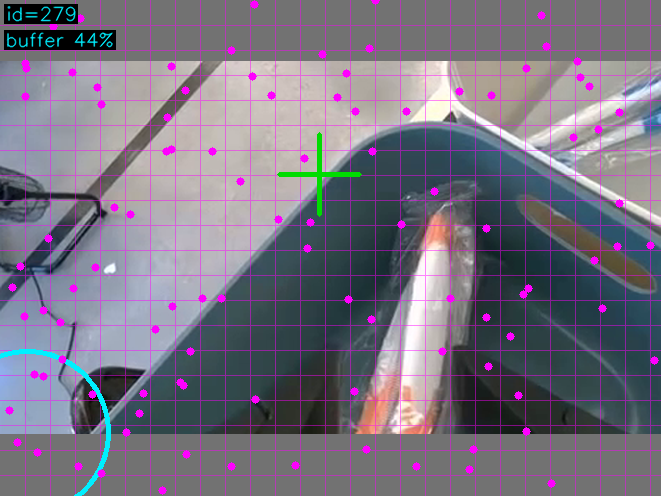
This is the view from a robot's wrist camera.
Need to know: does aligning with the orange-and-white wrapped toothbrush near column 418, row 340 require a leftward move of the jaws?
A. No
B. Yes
A
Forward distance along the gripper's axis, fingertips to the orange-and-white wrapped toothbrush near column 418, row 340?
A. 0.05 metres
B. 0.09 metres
A
